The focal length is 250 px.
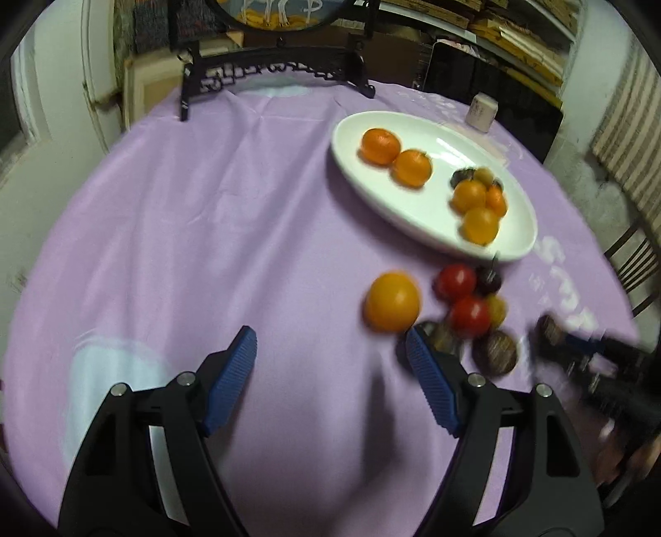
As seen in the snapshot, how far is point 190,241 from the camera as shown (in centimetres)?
17.5

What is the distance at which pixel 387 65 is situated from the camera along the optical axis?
886mm

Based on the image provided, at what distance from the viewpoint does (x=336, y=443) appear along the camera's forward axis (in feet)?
0.379

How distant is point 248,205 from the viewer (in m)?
0.204

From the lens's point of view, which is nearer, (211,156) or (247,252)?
(247,252)

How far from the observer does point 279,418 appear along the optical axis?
11.9cm

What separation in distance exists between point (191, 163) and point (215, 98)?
0.238 metres

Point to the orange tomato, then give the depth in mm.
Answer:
(391, 302), 145 mm

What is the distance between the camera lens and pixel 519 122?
1.234 meters

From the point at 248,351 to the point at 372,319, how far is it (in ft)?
0.254

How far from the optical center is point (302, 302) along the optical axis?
163 millimetres

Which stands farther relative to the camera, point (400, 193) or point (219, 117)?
point (219, 117)

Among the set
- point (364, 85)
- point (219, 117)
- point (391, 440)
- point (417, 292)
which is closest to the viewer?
point (391, 440)

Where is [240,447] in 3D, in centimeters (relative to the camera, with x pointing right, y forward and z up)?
(-4.8, 10.4, -10.0)

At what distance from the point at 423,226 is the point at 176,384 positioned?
0.172m

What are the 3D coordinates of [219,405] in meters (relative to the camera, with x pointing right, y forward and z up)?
(-0.037, 0.069, -0.048)

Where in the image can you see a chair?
[636,260]

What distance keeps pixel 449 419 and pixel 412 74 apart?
1.325 m

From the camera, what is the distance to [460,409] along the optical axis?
0.062 meters
